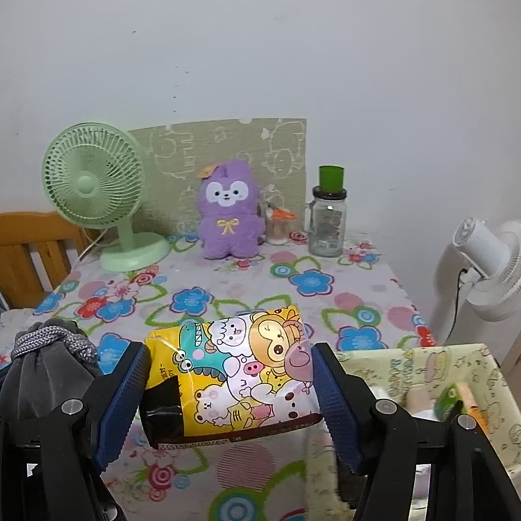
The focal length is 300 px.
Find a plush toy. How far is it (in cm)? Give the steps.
Pixel: (227, 199)
Edge pixels: (199, 210), (257, 208)
Size in pixels = √((257 - 199)² + (210 - 208)²) = 58 px
Actual size ≈ 12.8 cm
Depth = focal length · actual size / size in pixels = 300 · 12.8 / 58 = 66.2 cm
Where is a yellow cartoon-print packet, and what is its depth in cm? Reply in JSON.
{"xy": [235, 377], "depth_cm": 11.2}
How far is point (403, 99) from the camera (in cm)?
53.9
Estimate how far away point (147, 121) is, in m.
0.633
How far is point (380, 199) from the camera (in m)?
0.678
